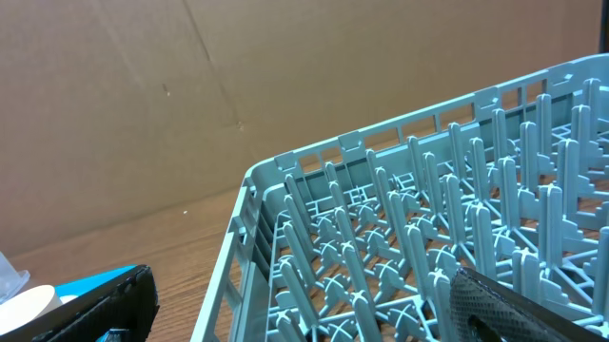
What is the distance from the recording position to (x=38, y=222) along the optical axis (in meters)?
0.702

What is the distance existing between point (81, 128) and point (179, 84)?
22.5 centimetres

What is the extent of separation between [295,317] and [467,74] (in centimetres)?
51.6

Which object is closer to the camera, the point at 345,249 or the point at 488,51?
the point at 345,249

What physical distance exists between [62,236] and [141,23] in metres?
0.538

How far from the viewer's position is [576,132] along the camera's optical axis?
320 mm

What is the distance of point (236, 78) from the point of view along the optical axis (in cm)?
56.0

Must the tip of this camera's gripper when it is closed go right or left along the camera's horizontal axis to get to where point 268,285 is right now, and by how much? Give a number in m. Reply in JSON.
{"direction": "left", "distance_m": 0.035}

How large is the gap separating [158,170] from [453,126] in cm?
55.5

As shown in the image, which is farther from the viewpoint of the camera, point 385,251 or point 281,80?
point 281,80

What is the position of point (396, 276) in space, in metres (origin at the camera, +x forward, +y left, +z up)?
(0.294, -0.090, -0.103)

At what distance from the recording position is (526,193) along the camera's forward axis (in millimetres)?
300

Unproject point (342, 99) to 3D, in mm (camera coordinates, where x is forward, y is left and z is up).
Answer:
(577, -75, 132)

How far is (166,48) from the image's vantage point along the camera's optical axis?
1.756 feet

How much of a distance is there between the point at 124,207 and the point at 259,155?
33.4 centimetres

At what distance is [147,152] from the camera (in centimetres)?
62.4

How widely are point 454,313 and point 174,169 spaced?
0.631 metres

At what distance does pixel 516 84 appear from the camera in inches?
15.16

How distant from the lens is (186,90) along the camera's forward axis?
1.865ft

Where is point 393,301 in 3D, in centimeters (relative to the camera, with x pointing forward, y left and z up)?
(26.1, -7.8, -11.2)

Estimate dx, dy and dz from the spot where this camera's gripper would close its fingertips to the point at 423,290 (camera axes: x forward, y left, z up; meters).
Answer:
(0.156, -0.100, -0.064)

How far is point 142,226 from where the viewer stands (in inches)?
25.48

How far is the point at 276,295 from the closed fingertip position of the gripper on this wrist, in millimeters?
258

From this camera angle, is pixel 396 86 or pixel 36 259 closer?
pixel 396 86

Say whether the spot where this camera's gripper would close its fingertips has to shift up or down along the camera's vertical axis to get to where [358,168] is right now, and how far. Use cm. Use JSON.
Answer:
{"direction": "up", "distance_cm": 3.6}

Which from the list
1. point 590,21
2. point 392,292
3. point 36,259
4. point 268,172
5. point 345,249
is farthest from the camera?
point 36,259

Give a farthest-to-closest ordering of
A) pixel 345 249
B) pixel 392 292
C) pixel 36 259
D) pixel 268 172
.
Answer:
pixel 36 259 > pixel 268 172 > pixel 392 292 > pixel 345 249
